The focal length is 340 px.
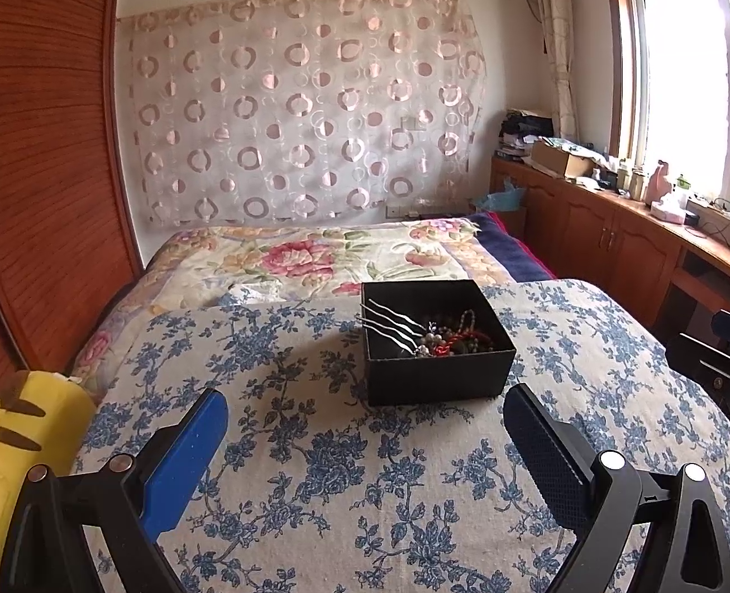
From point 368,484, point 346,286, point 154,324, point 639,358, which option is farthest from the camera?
point 346,286

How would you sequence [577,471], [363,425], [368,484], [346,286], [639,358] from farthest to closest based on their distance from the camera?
[346,286] > [639,358] > [363,425] > [368,484] > [577,471]

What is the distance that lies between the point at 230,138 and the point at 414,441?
2072 mm

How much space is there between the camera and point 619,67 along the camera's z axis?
1.21 metres

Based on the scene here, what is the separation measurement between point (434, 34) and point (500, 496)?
91.53 inches

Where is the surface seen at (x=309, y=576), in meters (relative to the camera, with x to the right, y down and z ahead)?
(-0.036, 0.179, 0.163)

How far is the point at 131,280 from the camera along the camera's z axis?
1107 mm

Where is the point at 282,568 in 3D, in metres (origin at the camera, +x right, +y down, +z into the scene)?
(-0.054, 0.177, 0.166)

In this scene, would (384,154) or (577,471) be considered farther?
(384,154)

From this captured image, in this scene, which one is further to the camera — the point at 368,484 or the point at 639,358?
the point at 639,358

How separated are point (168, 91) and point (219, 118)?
40.4 centimetres

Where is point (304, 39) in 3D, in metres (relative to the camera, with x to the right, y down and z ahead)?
(-0.361, -1.510, 1.588)

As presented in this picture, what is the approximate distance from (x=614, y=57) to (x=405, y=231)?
5.538ft

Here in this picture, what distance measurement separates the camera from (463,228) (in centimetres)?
145.9

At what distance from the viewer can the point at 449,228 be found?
1470 millimetres

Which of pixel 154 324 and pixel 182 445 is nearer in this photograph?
pixel 182 445

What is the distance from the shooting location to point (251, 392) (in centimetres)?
30.8

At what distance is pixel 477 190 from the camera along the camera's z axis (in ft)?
7.36

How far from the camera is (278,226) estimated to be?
7.069ft

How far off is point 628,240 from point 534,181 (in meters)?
0.76

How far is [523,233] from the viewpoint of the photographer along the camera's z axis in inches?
74.75

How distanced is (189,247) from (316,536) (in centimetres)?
128.6

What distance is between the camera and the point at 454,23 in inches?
64.01
